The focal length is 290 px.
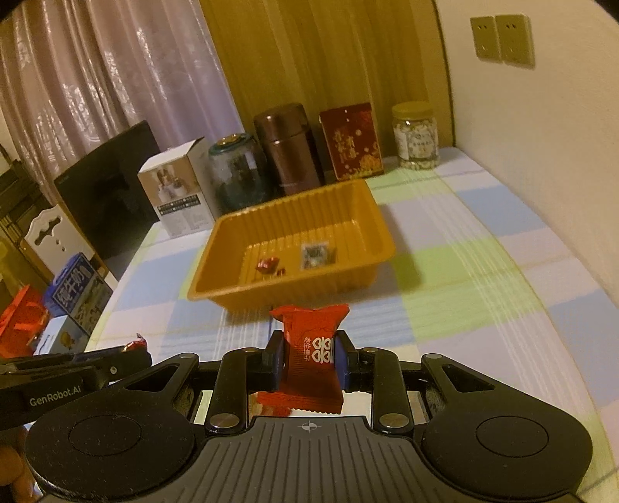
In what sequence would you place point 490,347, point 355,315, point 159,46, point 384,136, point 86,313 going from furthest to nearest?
point 159,46, point 86,313, point 384,136, point 355,315, point 490,347

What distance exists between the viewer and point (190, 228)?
61.0 centimetres

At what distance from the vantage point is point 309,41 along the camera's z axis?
1.547 feet

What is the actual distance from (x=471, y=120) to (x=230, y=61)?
54.1cm

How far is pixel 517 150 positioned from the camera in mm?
386

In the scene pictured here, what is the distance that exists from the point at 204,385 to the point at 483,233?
433 millimetres

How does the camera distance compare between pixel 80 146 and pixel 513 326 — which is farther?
pixel 80 146

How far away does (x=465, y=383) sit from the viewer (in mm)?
72

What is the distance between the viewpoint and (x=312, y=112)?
58.0 cm

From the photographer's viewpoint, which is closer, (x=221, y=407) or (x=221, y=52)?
(x=221, y=407)

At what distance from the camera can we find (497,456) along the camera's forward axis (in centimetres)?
3.9

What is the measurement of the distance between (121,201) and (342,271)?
0.784 m

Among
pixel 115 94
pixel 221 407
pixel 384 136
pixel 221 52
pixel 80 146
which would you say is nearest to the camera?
pixel 221 407

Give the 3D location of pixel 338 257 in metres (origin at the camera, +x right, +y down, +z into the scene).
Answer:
(0.041, -0.014, 0.430)

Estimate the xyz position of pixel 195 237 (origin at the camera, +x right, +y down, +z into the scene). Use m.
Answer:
(-0.253, -0.066, 0.602)

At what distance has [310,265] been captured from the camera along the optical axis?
0.401 metres

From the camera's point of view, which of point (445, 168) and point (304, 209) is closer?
point (304, 209)

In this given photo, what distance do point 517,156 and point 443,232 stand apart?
0.222 m

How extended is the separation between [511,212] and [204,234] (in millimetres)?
609

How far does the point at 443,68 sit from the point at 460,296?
54.6 centimetres

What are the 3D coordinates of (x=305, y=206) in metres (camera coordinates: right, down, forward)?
(-0.009, -0.103, 0.482)

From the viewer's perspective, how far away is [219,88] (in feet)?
3.855

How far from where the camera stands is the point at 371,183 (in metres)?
0.580
